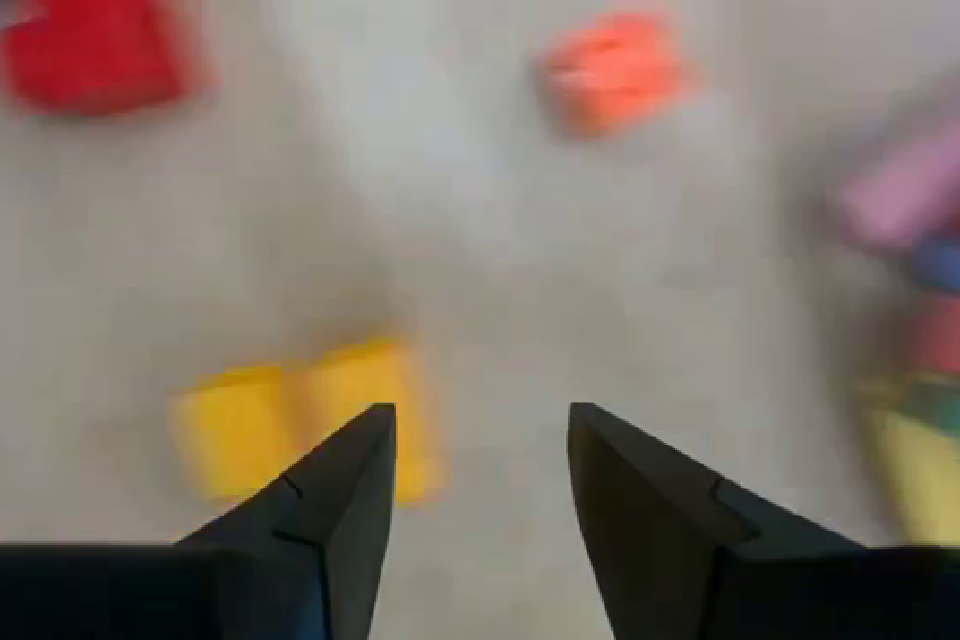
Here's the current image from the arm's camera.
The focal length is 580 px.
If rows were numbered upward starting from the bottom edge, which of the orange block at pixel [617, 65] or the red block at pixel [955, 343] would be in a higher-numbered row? the orange block
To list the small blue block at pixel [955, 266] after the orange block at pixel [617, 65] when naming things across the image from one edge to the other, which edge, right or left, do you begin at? left
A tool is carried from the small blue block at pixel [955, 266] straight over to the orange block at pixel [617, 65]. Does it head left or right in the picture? left
